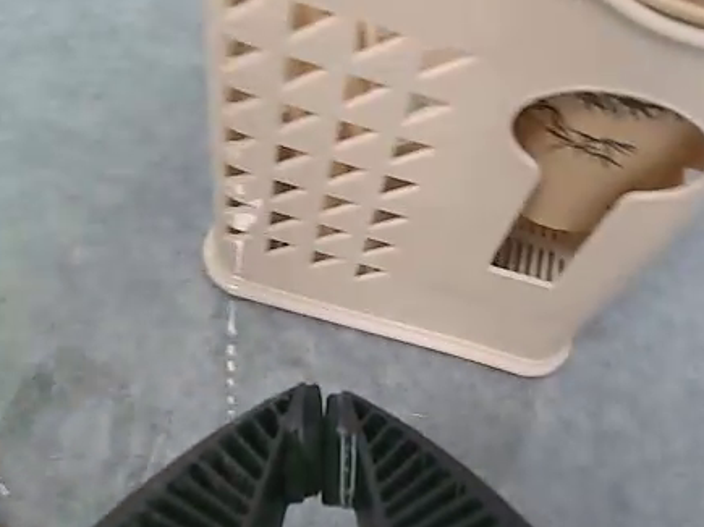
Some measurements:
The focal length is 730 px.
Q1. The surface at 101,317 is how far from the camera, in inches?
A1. 10.3 inches

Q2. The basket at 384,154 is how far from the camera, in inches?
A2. 7.7 inches

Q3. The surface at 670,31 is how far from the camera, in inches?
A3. 5.6 inches

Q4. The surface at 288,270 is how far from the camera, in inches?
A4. 10.1 inches

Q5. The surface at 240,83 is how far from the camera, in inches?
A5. 7.4 inches

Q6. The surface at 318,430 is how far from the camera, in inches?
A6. 4.8 inches

